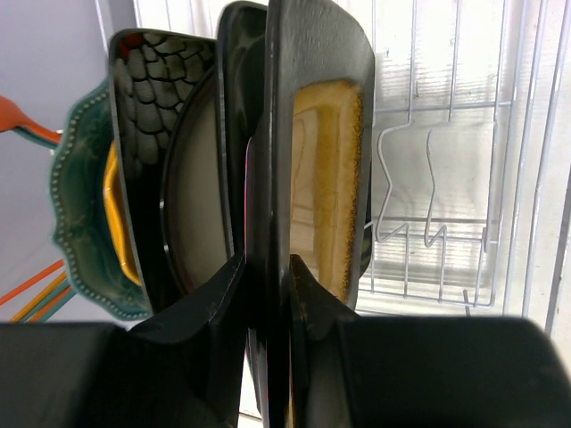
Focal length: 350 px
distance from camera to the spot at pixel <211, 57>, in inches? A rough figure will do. approx. 8 inches
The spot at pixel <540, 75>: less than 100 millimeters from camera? nope
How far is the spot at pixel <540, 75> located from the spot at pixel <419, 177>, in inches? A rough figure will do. approx. 5 inches
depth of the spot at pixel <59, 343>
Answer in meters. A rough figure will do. approx. 0.03 meters
